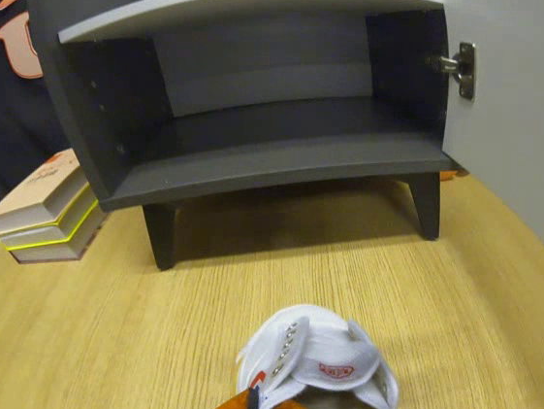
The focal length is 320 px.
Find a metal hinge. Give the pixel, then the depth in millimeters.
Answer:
(459, 69), 215 millimeters

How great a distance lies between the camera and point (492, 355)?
18.3cm

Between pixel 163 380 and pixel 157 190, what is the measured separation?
18.6 cm

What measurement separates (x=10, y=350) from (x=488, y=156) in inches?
21.88

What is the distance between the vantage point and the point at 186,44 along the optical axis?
0.406m

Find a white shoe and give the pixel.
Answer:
(321,363)

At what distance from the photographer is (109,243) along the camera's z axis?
1.353 ft

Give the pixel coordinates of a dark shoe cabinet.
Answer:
(254, 164)

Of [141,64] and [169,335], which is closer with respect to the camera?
[169,335]

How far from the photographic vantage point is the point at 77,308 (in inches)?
12.10

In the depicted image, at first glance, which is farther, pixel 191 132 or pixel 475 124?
pixel 191 132

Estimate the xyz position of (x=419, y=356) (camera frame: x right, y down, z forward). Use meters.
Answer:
(0.117, 0.128, 0.201)

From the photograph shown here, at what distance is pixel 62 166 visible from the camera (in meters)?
0.441

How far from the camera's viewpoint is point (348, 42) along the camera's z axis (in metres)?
0.413

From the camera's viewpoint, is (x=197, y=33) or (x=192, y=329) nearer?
(x=192, y=329)

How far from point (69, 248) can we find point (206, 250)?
8.18 inches

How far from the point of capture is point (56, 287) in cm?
34.7

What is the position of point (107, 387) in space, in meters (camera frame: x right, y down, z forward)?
(-0.150, 0.179, 0.211)

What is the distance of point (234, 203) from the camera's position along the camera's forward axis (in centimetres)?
43.8

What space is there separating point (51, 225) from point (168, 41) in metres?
0.343
